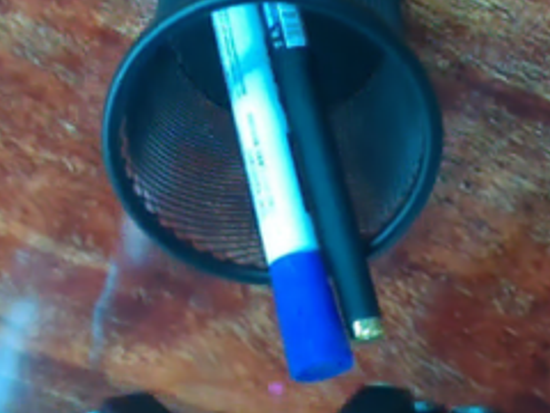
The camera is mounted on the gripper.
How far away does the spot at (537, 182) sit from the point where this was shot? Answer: approx. 38.4 centimetres
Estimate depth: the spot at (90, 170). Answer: approx. 38.8 centimetres
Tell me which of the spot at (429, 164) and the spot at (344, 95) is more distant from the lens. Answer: the spot at (344, 95)
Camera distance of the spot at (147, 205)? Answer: approx. 28.8 centimetres
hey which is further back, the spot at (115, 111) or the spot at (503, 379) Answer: the spot at (503, 379)
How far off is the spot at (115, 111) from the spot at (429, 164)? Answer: approx. 8.4 centimetres
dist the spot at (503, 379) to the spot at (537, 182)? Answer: approx. 9.4 centimetres
